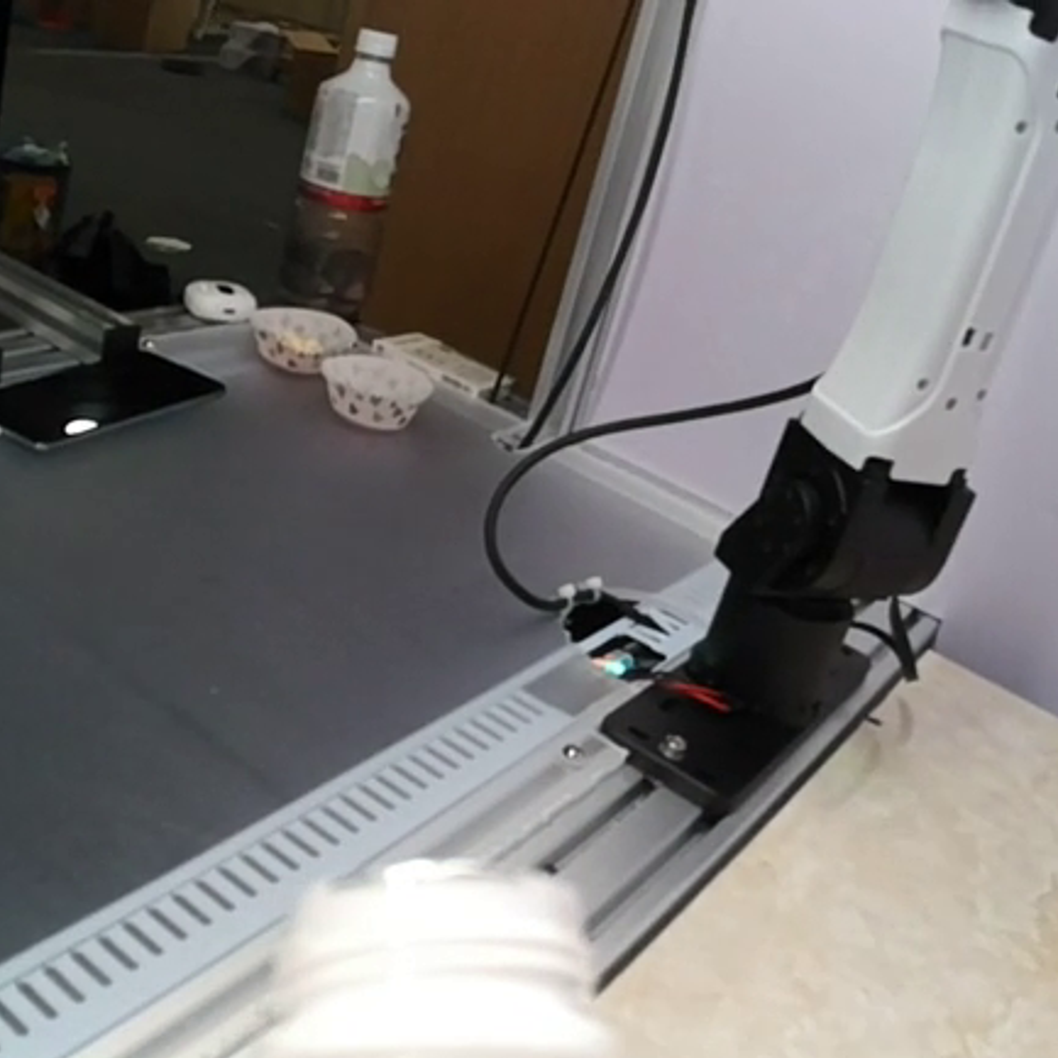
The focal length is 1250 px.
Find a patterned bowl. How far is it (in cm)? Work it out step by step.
Pixel: (296, 340)
Opposite edges: (257, 340), (355, 340)
Apparent span = 355 - 257 = 98 px
True span ≈ 6.9 cm
Distance = focal length × true span / apparent span = 1250 × 6.9 / 98 = 88.0 cm
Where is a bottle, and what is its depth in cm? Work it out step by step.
Pixel: (362, 111)
Opposite edges: (304, 161), (393, 181)
Apparent span = √((393 - 304)² + (181 - 161)²) = 91 px
True span ≈ 7.1 cm
Distance = focal length × true span / apparent span = 1250 × 7.1 / 91 = 97.5 cm
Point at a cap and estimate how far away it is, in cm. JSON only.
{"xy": [372, 42], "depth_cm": 90.7}
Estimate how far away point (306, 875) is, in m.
0.435
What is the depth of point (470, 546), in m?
0.696
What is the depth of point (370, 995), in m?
0.083
